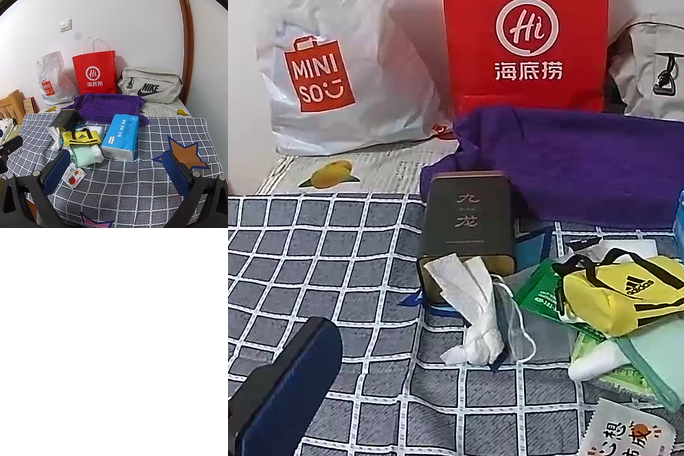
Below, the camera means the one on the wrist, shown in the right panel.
Q1. how far away is the red paper bag at (526,26) from the camera in this shot
A1. 51.9 cm.

Q2. When you look at this picture and think about how far things are from the camera, which would you say is nearer, the mint green cloth at (663,358) or the white Miniso bag at (333,40)?
A2. The mint green cloth.

Q3. Which is at less depth: the spot at (397,380) or the small strawberry sachet at (622,449)?
A3. The small strawberry sachet at (622,449).

Q4. Which one's nearer, the dark tin box at (467,221) or the purple towel at (587,160)?
A4. The dark tin box.

Q5. What's the distance between the red paper bag at (526,26) and the mint green cloth at (663,358)?
A5. 45.6 cm.

